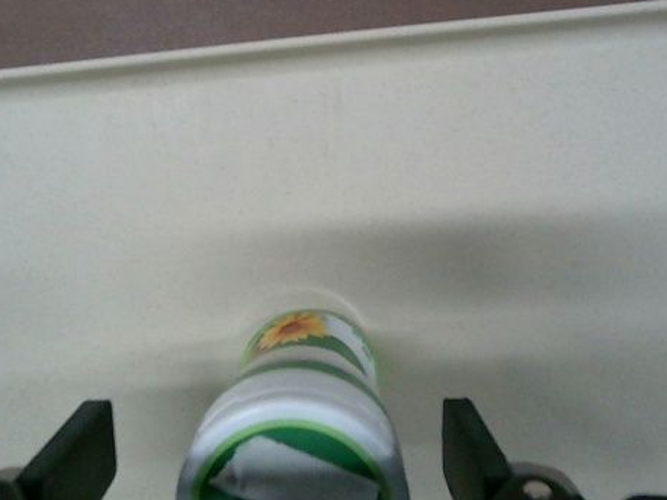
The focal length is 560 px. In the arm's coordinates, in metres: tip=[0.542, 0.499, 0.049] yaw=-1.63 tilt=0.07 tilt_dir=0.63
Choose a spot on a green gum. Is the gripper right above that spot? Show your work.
Green gum: at (297, 445)
Where the gripper would land: (281, 404)
Gap right in the picture: about 0.007 m
Gap up in the picture: about 0.003 m
Picture right, in the arm's axes = (cos(yaw), sin(yaw)) = (cos(-1.63), sin(-1.63)) = (-0.059, -0.998)
Picture up, in the arm's axes = (-sin(yaw), cos(yaw)) = (0.998, -0.059)
Move = gap right * picture right + gap up * picture up = 0.007 * (-0.059, -0.998) + 0.003 * (0.998, -0.059) = (0.003, -0.007) m
Target = tip + move = (0.542, 0.499) + (0.003, -0.007) = (0.545, 0.492) m
Length of the move = sqrt(0.003^2 + (-0.007)^2) = 0.008 m
Lined up (within 0.02 m)? 0.008 < 0.02, so yes
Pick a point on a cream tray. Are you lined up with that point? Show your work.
Cream tray: at (542, 153)
Where the gripper would land: (281, 404)
Gap right in the picture: about 0.089 m
Gap up in the picture: about 0.068 m
Picture right, in the arm's axes = (cos(yaw), sin(yaw)) = (cos(-1.63), sin(-1.63)) = (-0.059, -0.998)
Picture up, in the arm's axes = (-sin(yaw), cos(yaw)) = (0.998, -0.059)
Move = gap right * picture right + gap up * picture up = 0.089 * (-0.059, -0.998) + 0.068 * (0.998, -0.059) = (0.063, -0.093) m
Target = tip + move = (0.542, 0.499) + (0.063, -0.093) = (0.605, 0.406) m
Length of the move = sqrt(0.063^2 + (-0.093)^2) = 0.112 m
Lined up (within 0.02 m)? 0.112 >= 0.02, so no
